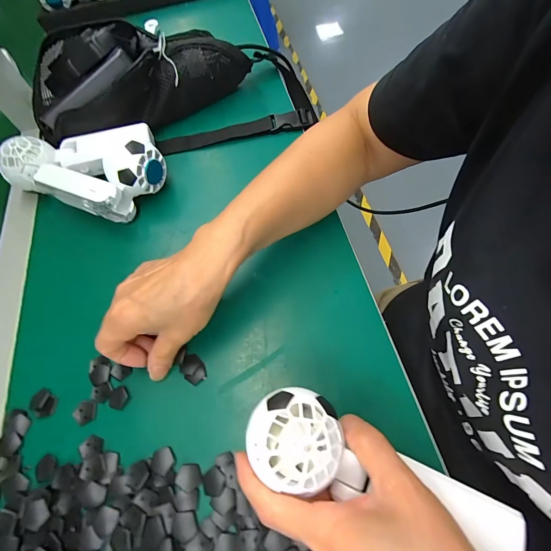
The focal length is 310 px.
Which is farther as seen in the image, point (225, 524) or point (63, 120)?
point (63, 120)

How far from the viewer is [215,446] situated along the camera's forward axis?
0.819 feet

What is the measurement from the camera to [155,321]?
229 millimetres

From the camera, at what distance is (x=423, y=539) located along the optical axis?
151 mm

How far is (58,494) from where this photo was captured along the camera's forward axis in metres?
0.240

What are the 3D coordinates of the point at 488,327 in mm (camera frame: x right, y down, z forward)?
(125, 31, 181)

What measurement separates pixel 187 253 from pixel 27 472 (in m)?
0.218

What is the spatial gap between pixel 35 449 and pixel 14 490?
28 mm

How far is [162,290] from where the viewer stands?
0.231 metres

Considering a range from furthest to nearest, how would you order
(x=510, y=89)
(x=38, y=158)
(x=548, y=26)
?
(x=38, y=158) → (x=510, y=89) → (x=548, y=26)

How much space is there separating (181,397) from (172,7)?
0.707m

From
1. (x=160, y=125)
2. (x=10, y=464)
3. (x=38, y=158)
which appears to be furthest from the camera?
(x=160, y=125)

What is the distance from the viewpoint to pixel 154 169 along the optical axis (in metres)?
0.348

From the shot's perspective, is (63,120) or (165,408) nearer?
(165,408)

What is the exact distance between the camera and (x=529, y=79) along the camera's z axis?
16.2cm

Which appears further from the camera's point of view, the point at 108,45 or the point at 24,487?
the point at 108,45

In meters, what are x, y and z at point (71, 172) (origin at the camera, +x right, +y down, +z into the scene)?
(-0.225, -0.113, 0.342)

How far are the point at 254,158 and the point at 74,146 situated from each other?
217 mm

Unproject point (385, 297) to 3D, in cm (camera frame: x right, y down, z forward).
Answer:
(16.0, 3.2, 45.2)

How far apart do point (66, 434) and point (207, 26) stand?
0.757 meters

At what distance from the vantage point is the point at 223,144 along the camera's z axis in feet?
1.318

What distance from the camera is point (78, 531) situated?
228 mm

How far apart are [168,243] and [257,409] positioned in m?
0.220
